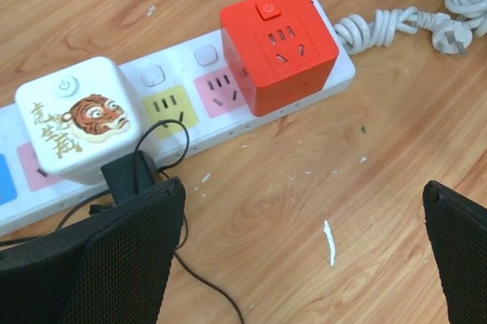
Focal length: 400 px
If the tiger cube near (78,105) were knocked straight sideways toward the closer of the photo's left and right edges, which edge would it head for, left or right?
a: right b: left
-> b: left
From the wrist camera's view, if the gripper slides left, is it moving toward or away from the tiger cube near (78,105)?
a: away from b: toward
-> b: toward
